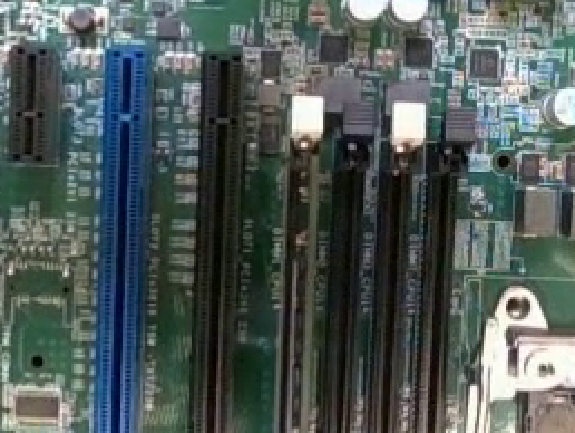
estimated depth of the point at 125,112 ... 18.6 cm
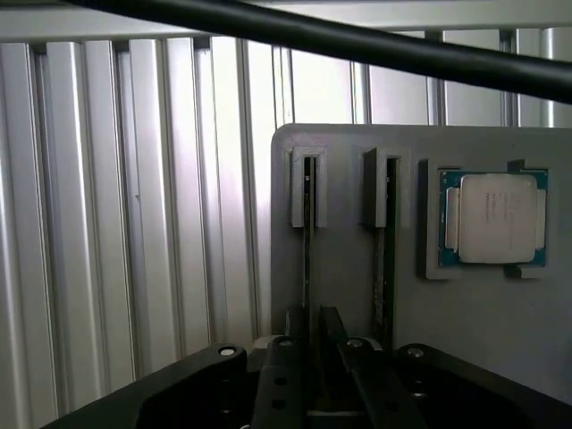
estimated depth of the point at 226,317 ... 18.5 cm
